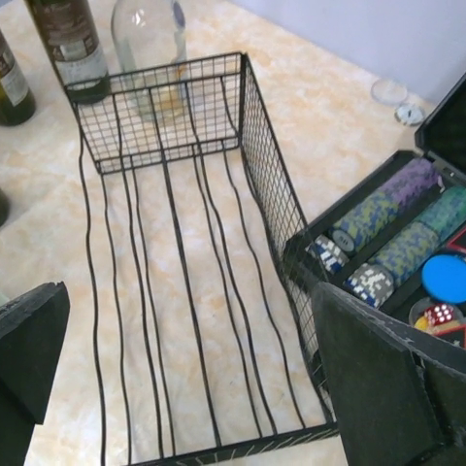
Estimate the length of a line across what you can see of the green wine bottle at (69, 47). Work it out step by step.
True size ~ 7.0 cm
Opposite edges: (48, 56), (98, 35)
Apparent size = sqrt((98 - 48)**2 + (56 - 35)**2) = 54 px
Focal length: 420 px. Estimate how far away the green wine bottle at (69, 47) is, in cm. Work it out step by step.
Depth = focal length * true size / apparent size = 420 * 7.0 / 54 = 54.4 cm
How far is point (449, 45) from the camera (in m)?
0.532
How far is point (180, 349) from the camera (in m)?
0.447
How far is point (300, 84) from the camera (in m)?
0.627
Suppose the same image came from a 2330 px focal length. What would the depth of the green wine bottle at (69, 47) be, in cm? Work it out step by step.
Depth = focal length * true size / apparent size = 2330 * 7.0 / 54 = 302.0 cm
